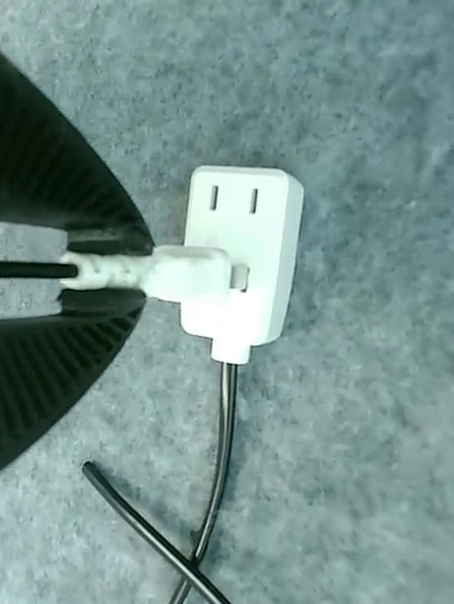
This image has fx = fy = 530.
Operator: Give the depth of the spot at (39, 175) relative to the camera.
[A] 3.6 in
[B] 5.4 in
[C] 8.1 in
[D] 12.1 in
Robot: A
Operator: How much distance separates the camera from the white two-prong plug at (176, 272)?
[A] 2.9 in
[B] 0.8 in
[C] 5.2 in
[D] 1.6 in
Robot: C
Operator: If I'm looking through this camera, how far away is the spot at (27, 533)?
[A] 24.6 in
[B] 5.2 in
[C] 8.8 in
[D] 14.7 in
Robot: C
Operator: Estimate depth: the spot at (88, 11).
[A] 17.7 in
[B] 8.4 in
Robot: B
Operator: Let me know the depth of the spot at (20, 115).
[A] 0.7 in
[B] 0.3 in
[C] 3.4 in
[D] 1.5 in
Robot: C
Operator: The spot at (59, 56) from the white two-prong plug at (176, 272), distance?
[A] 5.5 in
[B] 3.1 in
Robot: A
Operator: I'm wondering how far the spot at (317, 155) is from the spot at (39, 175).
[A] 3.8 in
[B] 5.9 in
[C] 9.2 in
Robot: A
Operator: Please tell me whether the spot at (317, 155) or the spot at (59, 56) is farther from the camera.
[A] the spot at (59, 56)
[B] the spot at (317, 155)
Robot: A
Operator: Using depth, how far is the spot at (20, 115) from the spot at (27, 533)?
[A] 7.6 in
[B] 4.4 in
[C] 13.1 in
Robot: A
